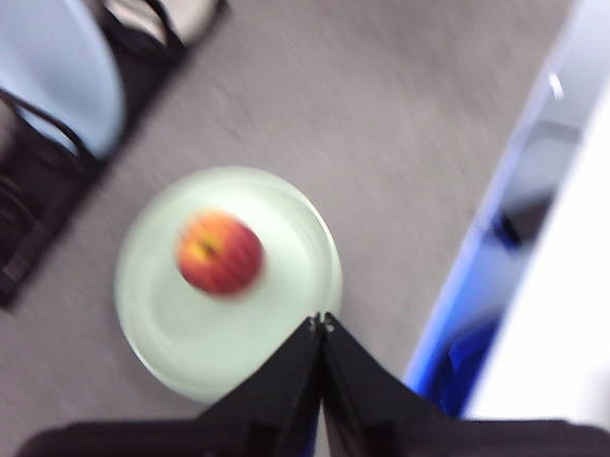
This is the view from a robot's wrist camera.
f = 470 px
1. what depth is the spot at pixel (179, 90) at
I need it in inches.
20.9 inches
2. Check whether the camera can see an apple.
yes
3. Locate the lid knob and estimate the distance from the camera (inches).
lid knob not found
4. Find a plate and give the pixel.
(188, 338)
5. what is distance of the spot at pixel (179, 361) to the camera
I need it in inches.
16.5 inches
